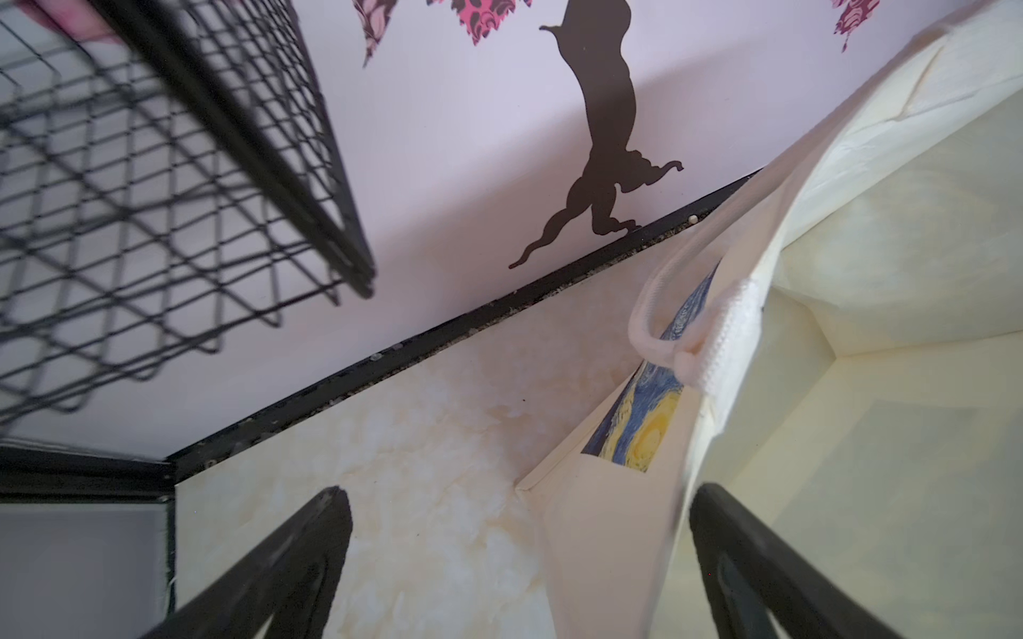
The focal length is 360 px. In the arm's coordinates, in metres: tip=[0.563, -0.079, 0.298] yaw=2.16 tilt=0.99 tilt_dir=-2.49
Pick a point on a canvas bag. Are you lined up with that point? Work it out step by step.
Canvas bag: at (875, 125)
Going straight down, the gripper lands at: (543, 521)
Offset right in the picture ≈ 0.126 m
Offset up in the picture ≈ 0.106 m
Picture right, in the arm's axes = (cos(yaw), sin(yaw)) = (cos(2.16), sin(2.16)) = (-0.556, 0.831)
Picture up, in the arm's axes = (-sin(yaw), cos(yaw)) = (-0.831, -0.556)
Move = offset right * picture right + offset up * picture up = 0.126 * (-0.556, 0.831) + 0.106 * (-0.831, -0.556) = (-0.158, 0.046) m
New position = tip + move = (0.563, -0.079) + (-0.158, 0.046) = (0.405, -0.033) m
Length of the move = sqrt((-0.158)^2 + 0.046^2) = 0.165 m
Lined up (within 0.02 m)? 0.165 >= 0.02, so no
